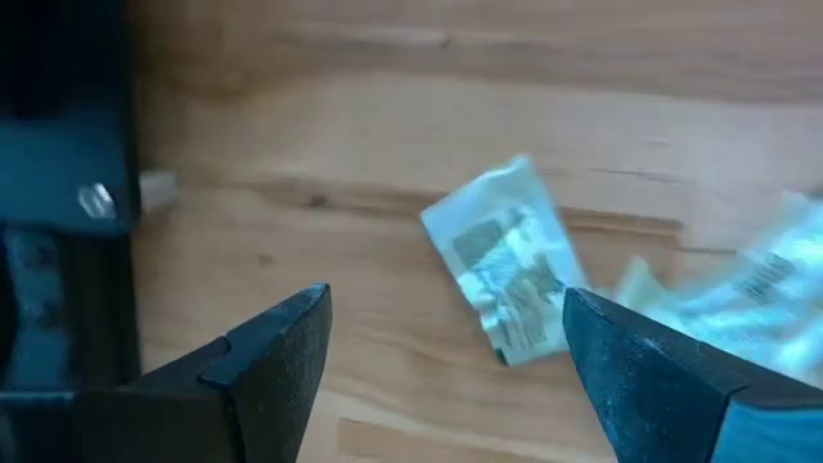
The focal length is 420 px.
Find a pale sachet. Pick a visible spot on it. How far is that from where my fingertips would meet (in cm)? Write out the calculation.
Where the fingertips would meet: pixel (452, 308), depth: about 11.0 cm
Pale sachet: pixel (493, 225), depth: about 12.4 cm
Forward = object depth - fingertip depth = 12.4 - 11.0 = 1.4 cm
Right of the fingertips: about 1.3 cm
Down from the fingertips: about -2.2 cm
Total distance = sqrt(forward^2 + right^2 + down^2) = sqrt(1.4^2 + 1.3^2 + (-2.2)^2) = 2.9 cm
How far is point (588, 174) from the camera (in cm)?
11.5
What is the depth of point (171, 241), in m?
0.146
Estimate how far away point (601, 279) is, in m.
0.122
